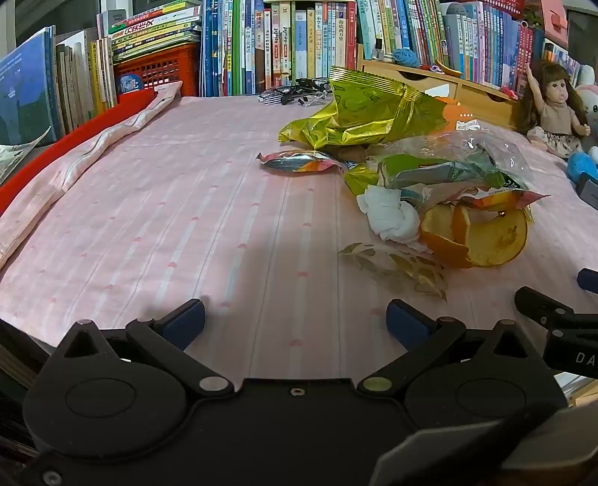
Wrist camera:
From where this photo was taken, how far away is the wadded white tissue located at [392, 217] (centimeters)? 18.9
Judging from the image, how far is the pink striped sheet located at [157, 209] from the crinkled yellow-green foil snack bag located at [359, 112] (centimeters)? 19.0
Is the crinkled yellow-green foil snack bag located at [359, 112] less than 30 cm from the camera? Yes
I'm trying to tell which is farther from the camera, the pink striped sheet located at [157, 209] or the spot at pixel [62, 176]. spot at pixel [62, 176]
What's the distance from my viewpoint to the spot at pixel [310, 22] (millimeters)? 500
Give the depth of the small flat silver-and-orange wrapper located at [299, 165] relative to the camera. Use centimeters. 24.6
